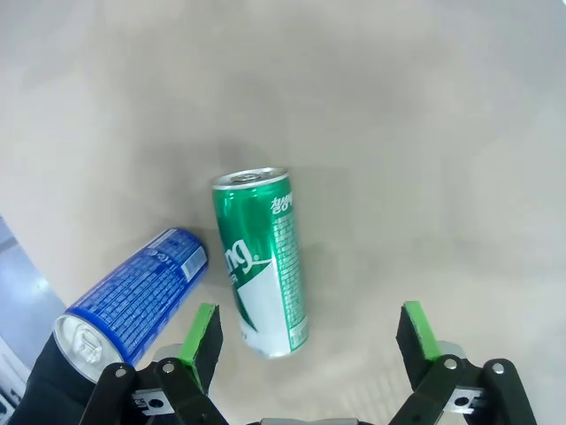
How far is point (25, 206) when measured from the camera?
285 millimetres

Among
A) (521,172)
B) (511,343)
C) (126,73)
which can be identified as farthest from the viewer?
(511,343)

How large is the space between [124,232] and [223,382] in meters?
0.186

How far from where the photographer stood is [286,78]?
205 millimetres

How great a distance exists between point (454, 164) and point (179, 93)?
20.6 cm

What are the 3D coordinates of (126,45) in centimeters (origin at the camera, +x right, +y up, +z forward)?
(-12.5, 14.0, 21.2)

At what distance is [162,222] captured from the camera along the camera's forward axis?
257mm

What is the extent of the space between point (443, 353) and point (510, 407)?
0.033 metres

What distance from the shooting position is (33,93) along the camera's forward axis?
0.784 ft

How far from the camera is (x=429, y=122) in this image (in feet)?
0.648

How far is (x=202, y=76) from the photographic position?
213mm

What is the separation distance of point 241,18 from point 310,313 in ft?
0.777

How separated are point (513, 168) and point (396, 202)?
0.322 ft

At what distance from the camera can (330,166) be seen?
22.0cm

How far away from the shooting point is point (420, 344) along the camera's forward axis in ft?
0.329

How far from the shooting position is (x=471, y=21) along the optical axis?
167 millimetres

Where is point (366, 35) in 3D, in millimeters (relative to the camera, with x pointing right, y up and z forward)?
(57, 122, 186)

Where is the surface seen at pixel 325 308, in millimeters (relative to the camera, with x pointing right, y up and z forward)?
(36, -75, 257)

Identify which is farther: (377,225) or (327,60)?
(377,225)

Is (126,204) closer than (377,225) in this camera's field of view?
No

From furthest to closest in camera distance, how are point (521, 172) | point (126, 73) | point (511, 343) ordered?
1. point (511, 343)
2. point (126, 73)
3. point (521, 172)

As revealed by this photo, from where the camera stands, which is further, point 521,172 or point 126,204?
point 126,204

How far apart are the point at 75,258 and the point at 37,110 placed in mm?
162
